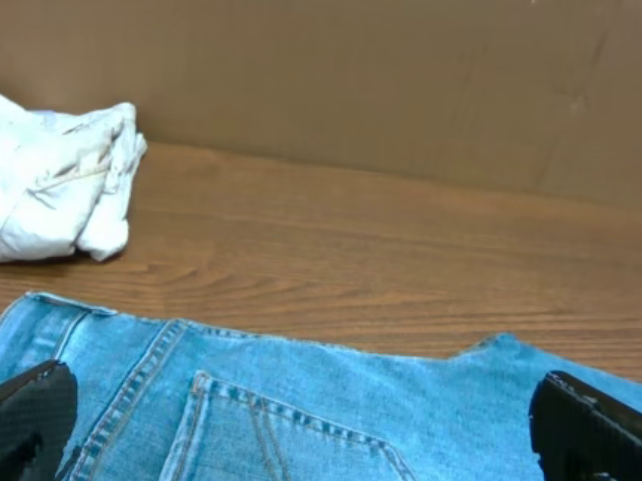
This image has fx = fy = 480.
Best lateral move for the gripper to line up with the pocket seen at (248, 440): left.
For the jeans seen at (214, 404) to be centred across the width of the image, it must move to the right.
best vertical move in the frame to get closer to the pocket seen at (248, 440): down
